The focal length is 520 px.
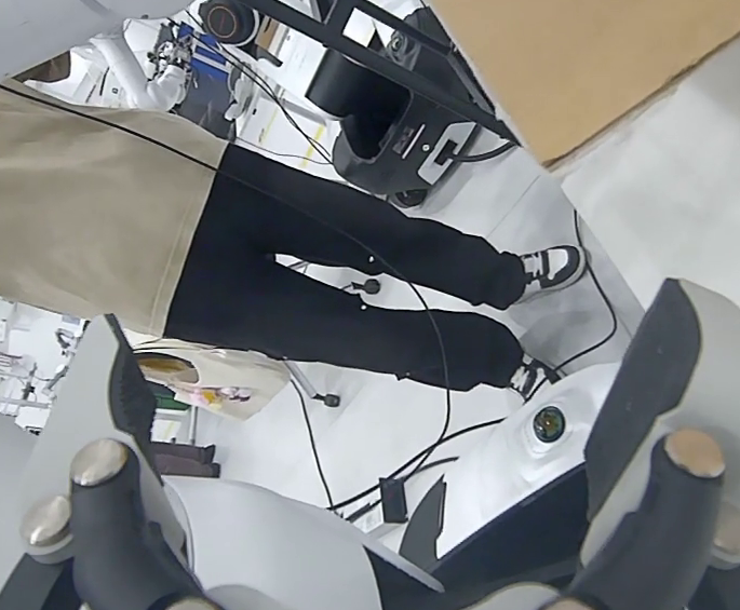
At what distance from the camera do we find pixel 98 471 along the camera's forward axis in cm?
8.2

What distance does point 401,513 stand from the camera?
1.314 metres

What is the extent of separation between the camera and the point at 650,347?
8.5cm

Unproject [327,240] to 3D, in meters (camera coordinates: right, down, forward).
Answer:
(-0.080, -0.113, 0.991)

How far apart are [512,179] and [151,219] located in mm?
902

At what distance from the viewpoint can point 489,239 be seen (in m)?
1.350

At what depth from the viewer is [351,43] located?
0.694m

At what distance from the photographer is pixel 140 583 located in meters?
0.066

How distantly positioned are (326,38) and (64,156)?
0.426m

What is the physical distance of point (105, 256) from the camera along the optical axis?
78.4 centimetres

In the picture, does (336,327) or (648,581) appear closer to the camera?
(648,581)

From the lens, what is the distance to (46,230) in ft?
2.523

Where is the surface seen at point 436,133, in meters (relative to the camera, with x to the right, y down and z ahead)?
(0.186, -0.469, 1.431)

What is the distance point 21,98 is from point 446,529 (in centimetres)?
90.7

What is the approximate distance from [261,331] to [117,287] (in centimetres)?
23.0

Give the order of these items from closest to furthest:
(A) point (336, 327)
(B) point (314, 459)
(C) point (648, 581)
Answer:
(C) point (648, 581)
(A) point (336, 327)
(B) point (314, 459)

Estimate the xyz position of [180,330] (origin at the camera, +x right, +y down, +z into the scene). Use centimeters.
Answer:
(-29.9, 4.6, 86.5)

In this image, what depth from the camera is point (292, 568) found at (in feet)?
1.186

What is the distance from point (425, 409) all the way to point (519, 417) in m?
0.720

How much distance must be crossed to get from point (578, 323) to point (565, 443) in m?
0.460

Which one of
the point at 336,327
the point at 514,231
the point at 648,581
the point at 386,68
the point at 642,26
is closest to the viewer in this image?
the point at 648,581

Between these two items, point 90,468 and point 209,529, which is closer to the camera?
point 90,468

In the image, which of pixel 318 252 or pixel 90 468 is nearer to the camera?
pixel 90 468
